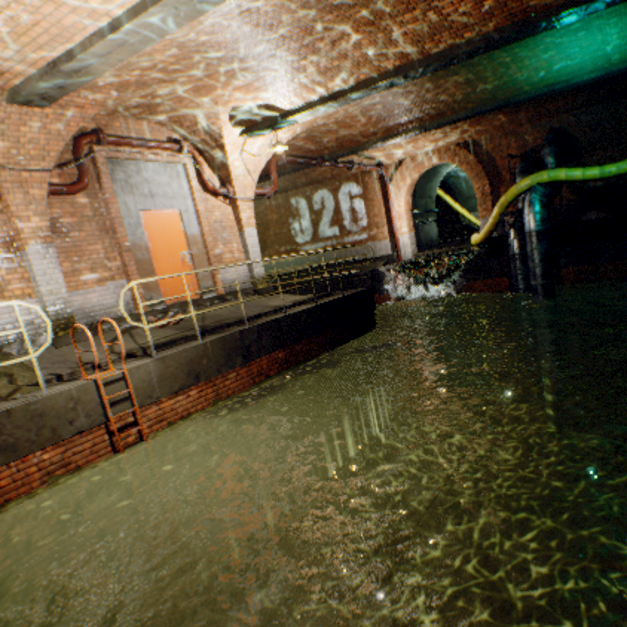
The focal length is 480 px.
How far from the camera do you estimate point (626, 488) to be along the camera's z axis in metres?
9.89

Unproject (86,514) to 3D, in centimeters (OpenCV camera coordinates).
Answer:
(-326, 298, 727)

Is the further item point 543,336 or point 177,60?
point 543,336

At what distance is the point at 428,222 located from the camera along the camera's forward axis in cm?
2436

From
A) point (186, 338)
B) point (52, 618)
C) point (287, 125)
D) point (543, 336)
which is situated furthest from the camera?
point (543, 336)

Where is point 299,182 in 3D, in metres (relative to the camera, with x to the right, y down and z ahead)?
(-0.47, -5.92, 22.58)

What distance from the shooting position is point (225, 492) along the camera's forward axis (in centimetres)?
926

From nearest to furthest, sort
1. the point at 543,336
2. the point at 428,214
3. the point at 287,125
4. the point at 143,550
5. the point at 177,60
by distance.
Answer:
the point at 143,550 → the point at 177,60 → the point at 287,125 → the point at 543,336 → the point at 428,214

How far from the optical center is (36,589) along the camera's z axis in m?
6.65

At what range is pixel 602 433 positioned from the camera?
1262 centimetres

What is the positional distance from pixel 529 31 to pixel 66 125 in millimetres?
8262

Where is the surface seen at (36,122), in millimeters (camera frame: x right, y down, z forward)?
(-4487, -3103, 8864)

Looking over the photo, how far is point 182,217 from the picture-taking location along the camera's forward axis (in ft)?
39.2

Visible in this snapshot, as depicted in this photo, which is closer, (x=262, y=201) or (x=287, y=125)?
(x=287, y=125)

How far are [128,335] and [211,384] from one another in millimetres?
2154

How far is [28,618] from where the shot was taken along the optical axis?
257 inches

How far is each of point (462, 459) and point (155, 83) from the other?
37.6 ft

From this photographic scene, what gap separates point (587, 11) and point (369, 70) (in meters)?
3.93

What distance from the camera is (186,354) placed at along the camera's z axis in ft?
29.1

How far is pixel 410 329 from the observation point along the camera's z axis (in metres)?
19.0

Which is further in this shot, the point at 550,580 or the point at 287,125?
the point at 287,125

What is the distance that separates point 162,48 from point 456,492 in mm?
10831

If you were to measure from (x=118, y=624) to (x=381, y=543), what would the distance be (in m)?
5.07
